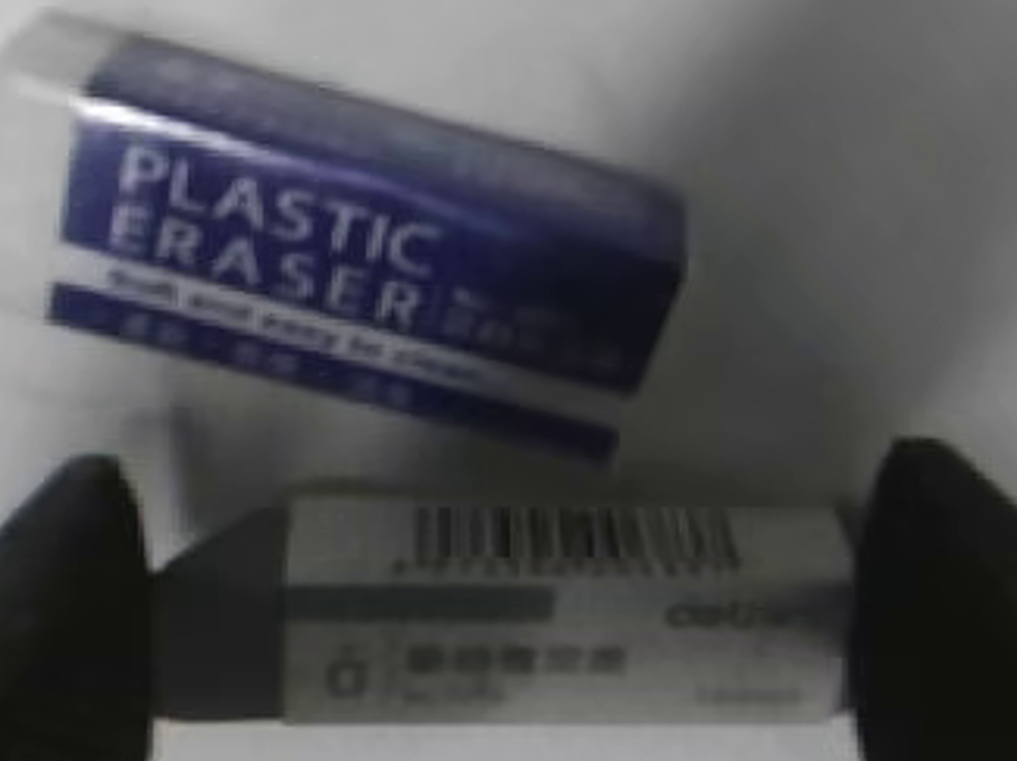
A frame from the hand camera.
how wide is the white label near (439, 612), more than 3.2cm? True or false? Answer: False.
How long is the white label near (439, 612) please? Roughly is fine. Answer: 4cm.
